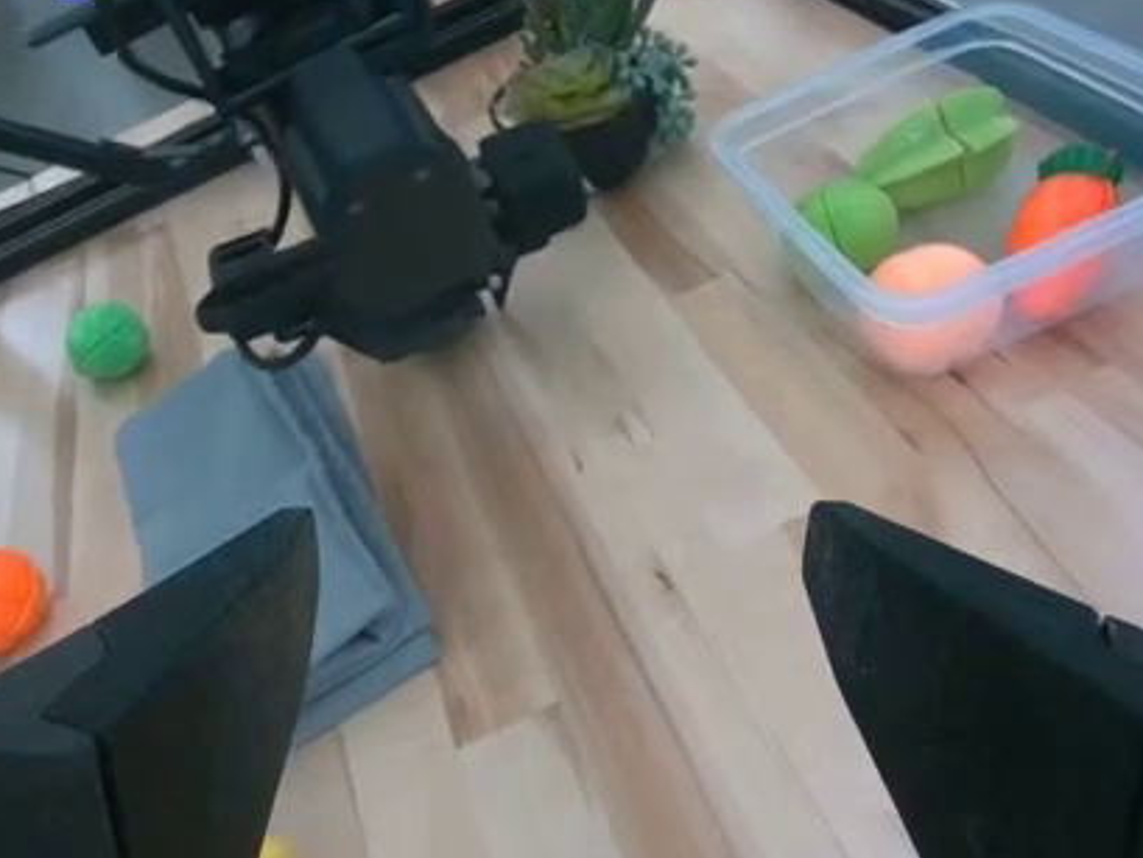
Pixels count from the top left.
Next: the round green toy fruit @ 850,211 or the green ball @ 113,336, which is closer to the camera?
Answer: The round green toy fruit.
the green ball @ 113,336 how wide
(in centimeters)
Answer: 5.0cm.
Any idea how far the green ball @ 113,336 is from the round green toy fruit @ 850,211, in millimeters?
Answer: 440mm.
